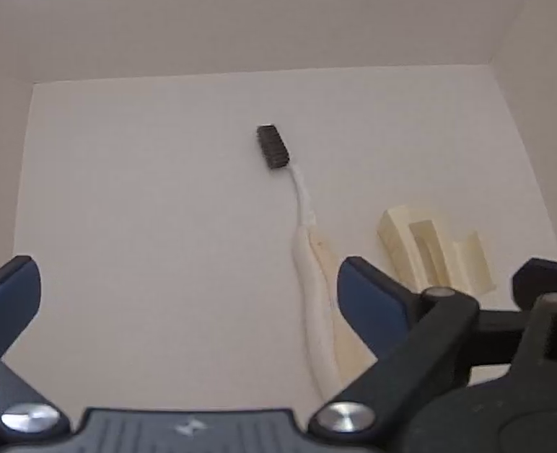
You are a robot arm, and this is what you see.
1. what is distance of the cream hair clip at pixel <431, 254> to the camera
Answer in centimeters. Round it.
Approx. 29 centimeters
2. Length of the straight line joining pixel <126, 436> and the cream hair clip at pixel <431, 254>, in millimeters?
Approx. 251 millimeters
